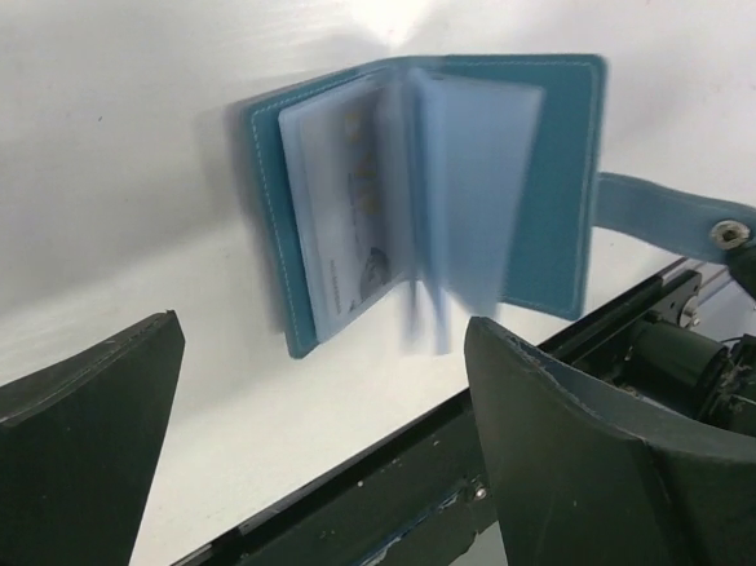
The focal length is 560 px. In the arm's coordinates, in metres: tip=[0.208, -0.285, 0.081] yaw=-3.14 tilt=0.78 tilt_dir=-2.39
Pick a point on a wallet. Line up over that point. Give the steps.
Wallet: pixel (436, 188)
Where the gripper would land: (211, 244)
Offset right in the picture ≈ 0.078 m
Offset up in the picture ≈ 0.016 m
Picture right, in the arm's axes = (cos(yaw), sin(yaw)) = (cos(-3.14), sin(-3.14)) = (-1.000, -0.002)
Picture up, in the arm's axes = (-sin(yaw), cos(yaw)) = (0.002, -1.000)
Move = offset right × picture right + offset up × picture up = 0.078 × (-1.000, -0.002) + 0.016 × (0.002, -1.000) = (-0.078, -0.016) m
Goal = tip + move = (0.208, -0.285) + (-0.078, -0.016) = (0.130, -0.301) m
Distance to move = √((-0.078)² + (-0.016)²) = 0.080 m
Lined up before moving (within 0.02 m)? 0.080 ≥ 0.02, so no
